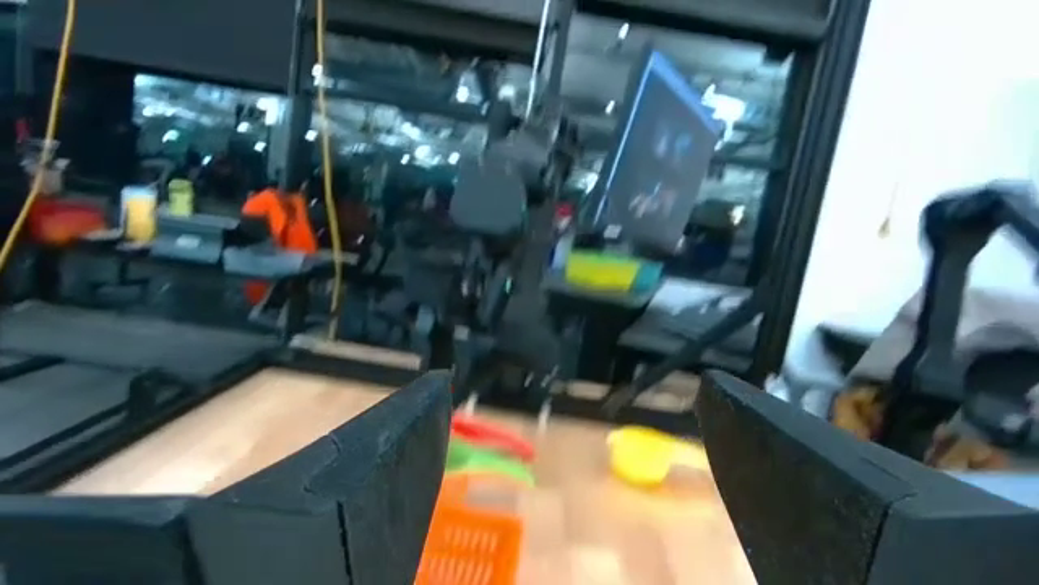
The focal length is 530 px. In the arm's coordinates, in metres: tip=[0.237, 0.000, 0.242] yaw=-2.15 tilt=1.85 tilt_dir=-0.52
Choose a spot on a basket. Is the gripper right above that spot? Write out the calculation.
Basket: at (471, 553)
Where the gripper would land: below the picture
Offset right in the picture: about -0.014 m
Offset up in the picture: about 0.274 m
Picture right, in the arm's axes = (cos(yaw), sin(yaw)) = (cos(-2.15), sin(-2.15)) = (-0.547, -0.837)
Picture up, in the arm's axes = (-sin(yaw), cos(yaw)) = (0.837, -0.547)
Move = offset right * picture right + offset up * picture up = -0.014 * (-0.547, -0.837) + 0.274 * (0.837, -0.547) = (0.237, -0.138) m
Target = tip + move = (0.237, 0.000) + (0.237, -0.138) = (0.474, -0.138) m
Length of the move = sqrt(0.237^2 + (-0.138)^2) = 0.274 m
Lined up (within 0.02 m)? 0.274 >= 0.02, so no
